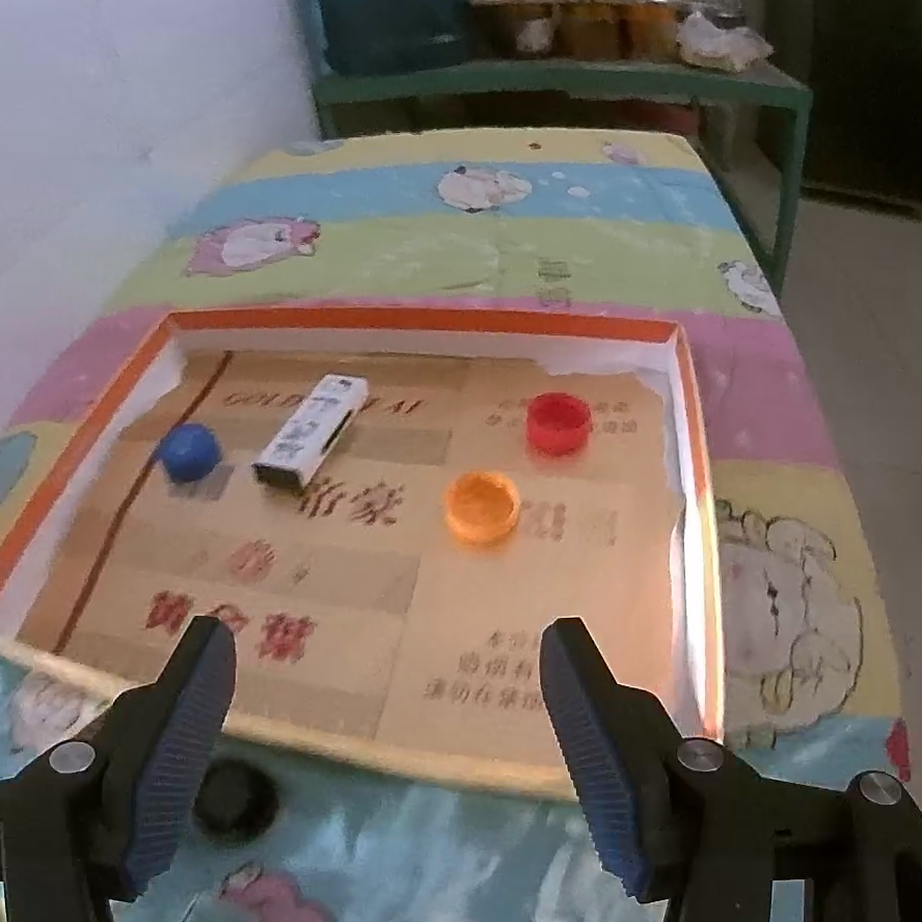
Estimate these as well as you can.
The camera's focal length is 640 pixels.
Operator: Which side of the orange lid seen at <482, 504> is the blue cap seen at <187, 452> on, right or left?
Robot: Left.
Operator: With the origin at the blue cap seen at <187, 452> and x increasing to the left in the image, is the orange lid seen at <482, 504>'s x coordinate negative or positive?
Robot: Negative.
